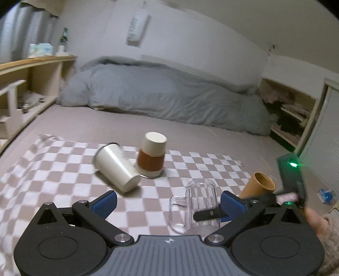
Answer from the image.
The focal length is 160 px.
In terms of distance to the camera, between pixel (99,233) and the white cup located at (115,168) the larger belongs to the white cup located at (115,168).
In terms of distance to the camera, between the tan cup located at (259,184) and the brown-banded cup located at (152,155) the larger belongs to the brown-banded cup.
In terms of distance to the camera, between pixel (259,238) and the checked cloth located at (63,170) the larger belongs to the checked cloth located at (63,170).
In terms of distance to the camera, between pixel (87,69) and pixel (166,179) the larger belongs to pixel (87,69).
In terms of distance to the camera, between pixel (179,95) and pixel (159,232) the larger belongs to pixel (179,95).
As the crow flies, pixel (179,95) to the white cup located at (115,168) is 0.914 metres.
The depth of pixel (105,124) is 0.767 metres.
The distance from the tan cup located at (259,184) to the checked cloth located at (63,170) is 0.473 metres.
